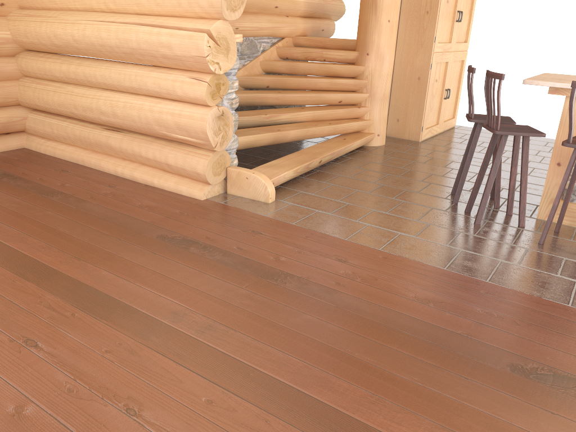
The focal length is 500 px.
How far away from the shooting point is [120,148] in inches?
210

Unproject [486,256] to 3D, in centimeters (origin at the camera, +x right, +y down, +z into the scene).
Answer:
(155, 31, 389)

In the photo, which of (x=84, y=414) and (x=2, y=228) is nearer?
(x=84, y=414)

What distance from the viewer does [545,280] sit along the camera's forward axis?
11.6ft

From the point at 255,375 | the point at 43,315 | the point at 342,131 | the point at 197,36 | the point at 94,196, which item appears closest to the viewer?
the point at 255,375

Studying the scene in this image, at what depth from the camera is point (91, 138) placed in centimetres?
559

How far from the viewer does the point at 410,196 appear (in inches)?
204

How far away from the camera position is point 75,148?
5.88 metres

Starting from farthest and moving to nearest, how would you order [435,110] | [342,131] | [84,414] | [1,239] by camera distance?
[435,110] > [342,131] > [1,239] > [84,414]

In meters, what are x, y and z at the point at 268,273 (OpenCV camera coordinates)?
(-0.14, 0.40, 3.46)

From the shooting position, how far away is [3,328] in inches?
107

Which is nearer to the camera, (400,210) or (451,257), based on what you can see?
(451,257)

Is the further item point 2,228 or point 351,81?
point 351,81

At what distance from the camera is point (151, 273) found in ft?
11.1

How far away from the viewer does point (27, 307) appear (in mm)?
2919

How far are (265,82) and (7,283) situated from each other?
4.49 m

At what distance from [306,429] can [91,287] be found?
1.75m

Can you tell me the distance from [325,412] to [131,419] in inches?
33.4

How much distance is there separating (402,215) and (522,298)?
154cm

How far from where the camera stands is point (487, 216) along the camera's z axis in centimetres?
474

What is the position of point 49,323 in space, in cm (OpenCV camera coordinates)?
(-133, 60, 278)

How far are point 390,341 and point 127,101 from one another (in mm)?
3699

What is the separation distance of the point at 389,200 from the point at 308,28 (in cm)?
378
